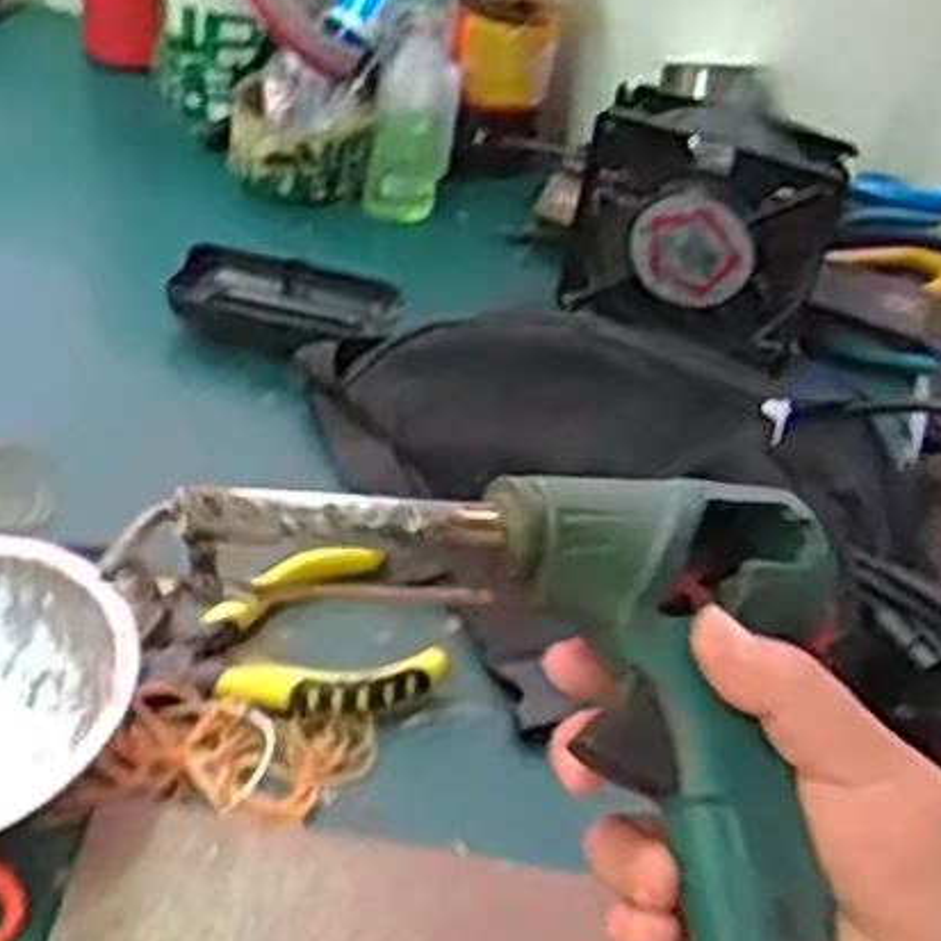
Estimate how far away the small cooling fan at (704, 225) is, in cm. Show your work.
Edge pixels: (583, 160), (835, 236)
Real size ≈ 12.8 cm
Size in pixels = √((835 − 583)² + (236 − 160)²) = 263 px
Focal length ≈ 1430 px
Depth = focal length × real size ÷ size in pixels = 1430 × 12.8 ÷ 263 = 69.6 cm
